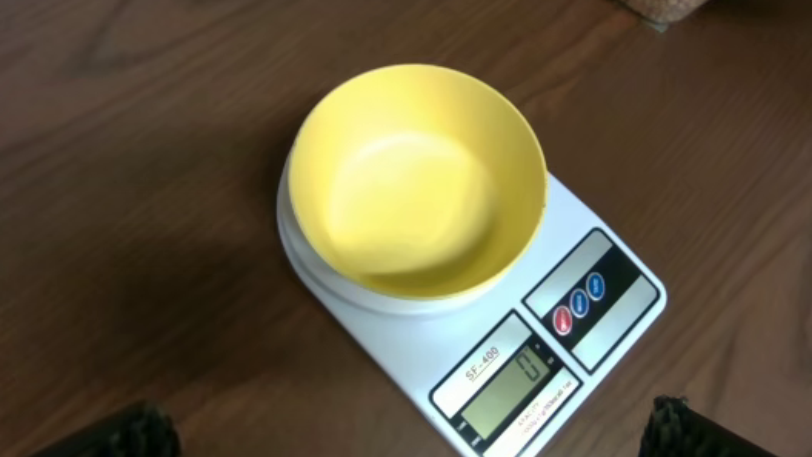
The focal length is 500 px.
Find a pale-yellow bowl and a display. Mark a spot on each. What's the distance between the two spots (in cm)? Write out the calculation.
Pale-yellow bowl: at (420, 179), depth ≈ 28.2 cm
Display: at (523, 373), depth ≈ 26.8 cm
Gap across the image ≈ 11.9 cm
Depth gap = 28.2 − 26.8 = 1.4 cm
Distance = √(gap across the image² + depth gap²) = √(11.9² + 1.4²) = 12.0 cm
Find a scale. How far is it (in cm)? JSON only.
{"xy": [499, 354], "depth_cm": 26.9}
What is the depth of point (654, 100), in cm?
35.4
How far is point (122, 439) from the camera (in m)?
0.083
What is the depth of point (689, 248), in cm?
31.7
